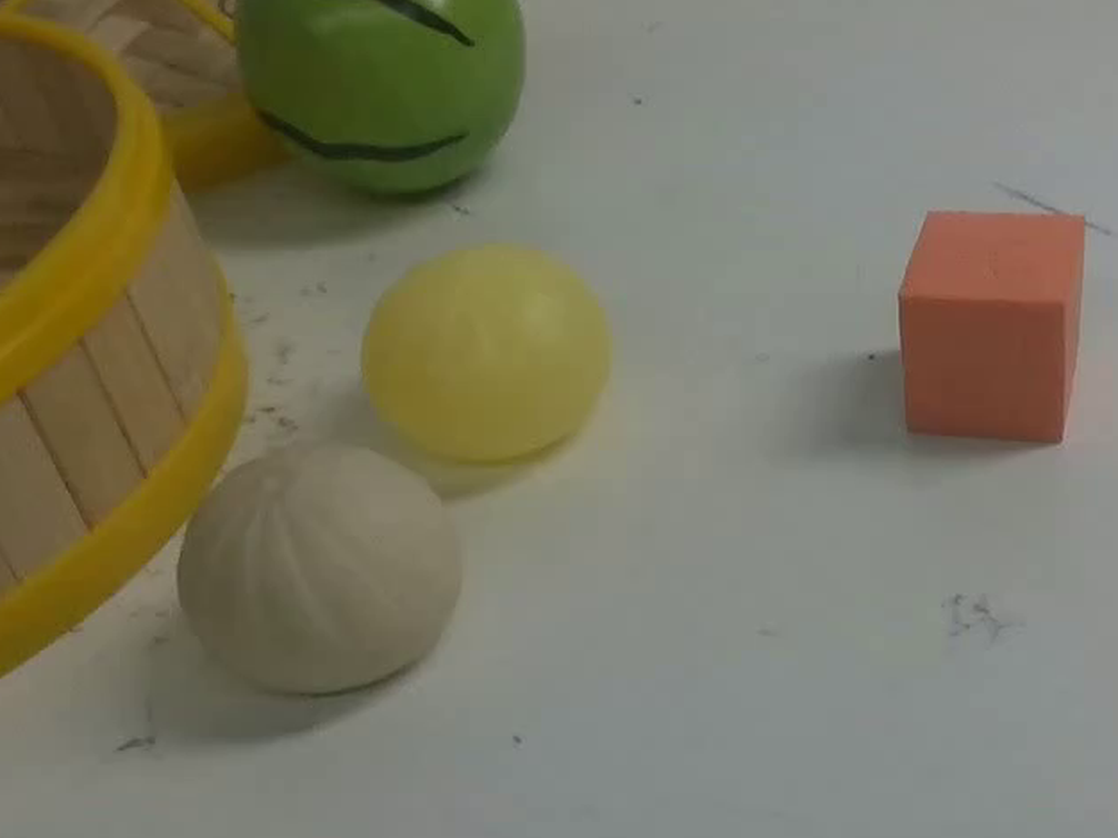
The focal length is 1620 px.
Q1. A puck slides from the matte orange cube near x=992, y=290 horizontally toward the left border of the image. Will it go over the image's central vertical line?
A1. yes

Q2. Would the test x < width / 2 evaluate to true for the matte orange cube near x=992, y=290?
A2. no

